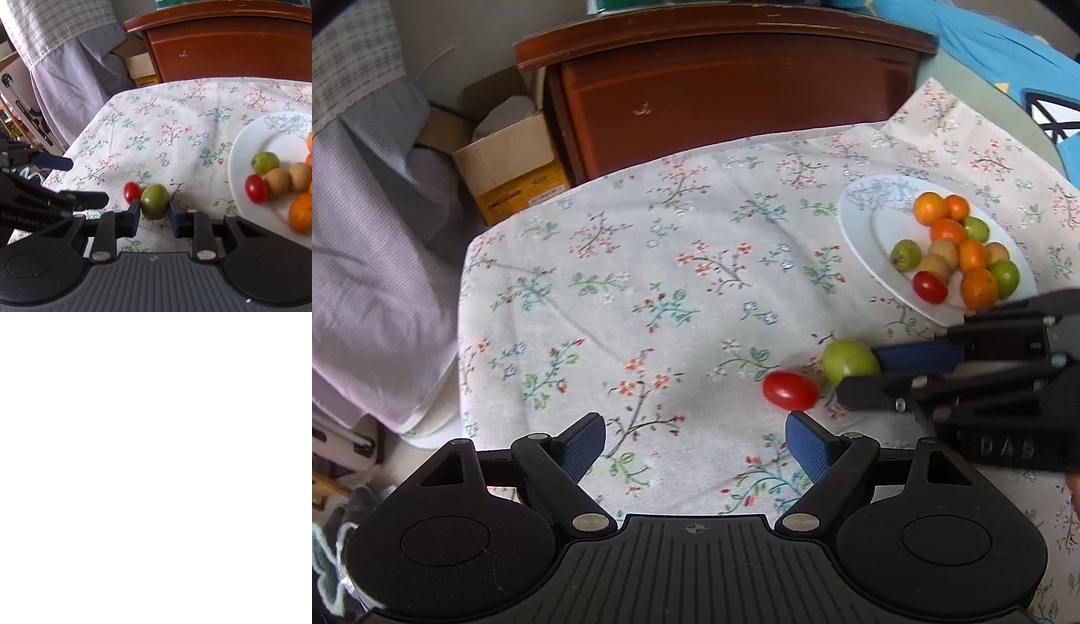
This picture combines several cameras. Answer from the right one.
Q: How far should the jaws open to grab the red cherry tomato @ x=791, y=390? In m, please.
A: around 0.021 metres
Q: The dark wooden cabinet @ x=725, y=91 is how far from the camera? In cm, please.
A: around 29.3 centimetres
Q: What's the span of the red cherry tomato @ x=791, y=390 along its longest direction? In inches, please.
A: around 1.2 inches
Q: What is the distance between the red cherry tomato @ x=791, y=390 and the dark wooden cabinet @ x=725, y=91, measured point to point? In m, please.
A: around 0.288 metres
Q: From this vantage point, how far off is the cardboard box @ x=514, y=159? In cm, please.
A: around 36.6 centimetres
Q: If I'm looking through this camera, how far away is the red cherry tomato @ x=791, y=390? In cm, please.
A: around 18.0 centimetres
